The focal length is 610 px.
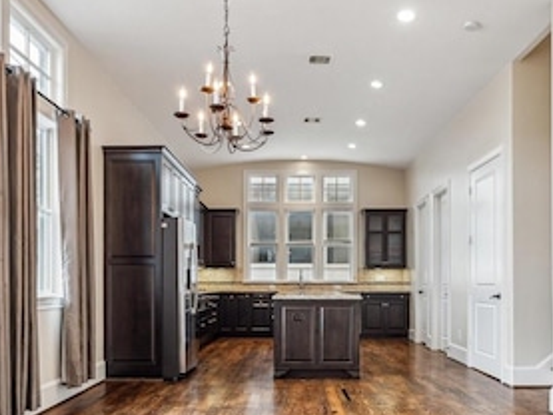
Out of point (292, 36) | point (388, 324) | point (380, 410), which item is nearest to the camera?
point (380, 410)

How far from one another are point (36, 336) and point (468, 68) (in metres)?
4.78

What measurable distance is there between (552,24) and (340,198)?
697 centimetres

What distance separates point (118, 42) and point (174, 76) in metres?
0.91

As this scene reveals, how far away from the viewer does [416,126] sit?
8.64 meters

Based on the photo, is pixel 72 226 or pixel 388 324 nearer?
pixel 72 226

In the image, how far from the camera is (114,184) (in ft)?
19.7

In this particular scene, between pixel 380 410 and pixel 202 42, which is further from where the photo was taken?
pixel 202 42

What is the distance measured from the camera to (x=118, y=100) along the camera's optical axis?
6.93m

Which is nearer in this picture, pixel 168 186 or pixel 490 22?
pixel 490 22

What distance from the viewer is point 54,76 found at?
17.6 feet

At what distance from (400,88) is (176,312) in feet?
11.5

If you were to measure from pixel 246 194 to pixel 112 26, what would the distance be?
21.3 ft

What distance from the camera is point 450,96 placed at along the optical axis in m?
7.27

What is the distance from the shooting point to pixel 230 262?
11478 millimetres

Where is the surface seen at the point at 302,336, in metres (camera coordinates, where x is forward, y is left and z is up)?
(6.17, -0.27, -1.34)

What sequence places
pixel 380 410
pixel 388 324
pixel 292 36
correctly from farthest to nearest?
pixel 388 324 > pixel 292 36 > pixel 380 410

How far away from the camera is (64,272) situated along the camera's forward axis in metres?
4.98

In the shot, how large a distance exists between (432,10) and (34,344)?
12.8ft

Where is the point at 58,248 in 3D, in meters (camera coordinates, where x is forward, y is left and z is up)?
(5.07, 1.79, -0.36)

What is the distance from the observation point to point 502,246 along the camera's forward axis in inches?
240

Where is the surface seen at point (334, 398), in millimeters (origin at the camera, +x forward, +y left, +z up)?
(5048, -497, -1639)

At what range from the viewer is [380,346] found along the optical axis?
9.60 metres
